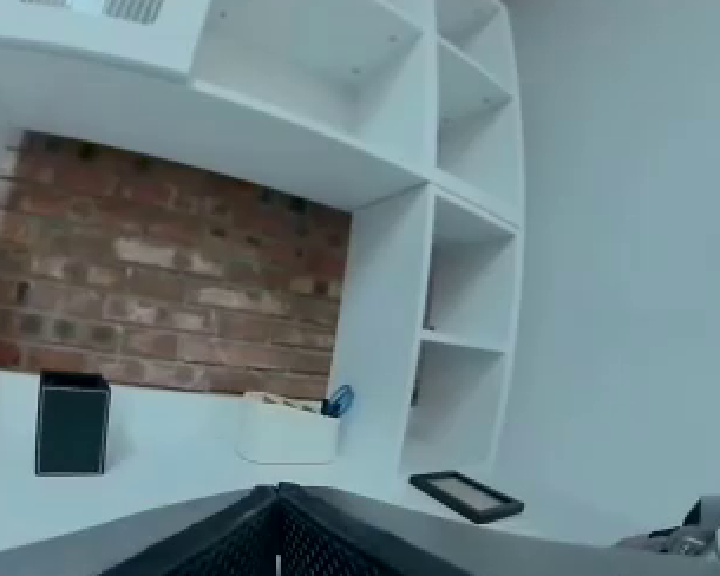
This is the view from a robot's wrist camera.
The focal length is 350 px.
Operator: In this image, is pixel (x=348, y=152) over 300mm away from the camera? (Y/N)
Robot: Y
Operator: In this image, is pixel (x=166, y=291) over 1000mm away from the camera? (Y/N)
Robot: N
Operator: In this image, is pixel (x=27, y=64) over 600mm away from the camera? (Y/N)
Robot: N
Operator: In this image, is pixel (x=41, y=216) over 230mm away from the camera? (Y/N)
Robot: Y
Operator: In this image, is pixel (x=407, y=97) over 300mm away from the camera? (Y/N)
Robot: Y
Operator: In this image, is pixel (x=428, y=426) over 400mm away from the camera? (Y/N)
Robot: Y
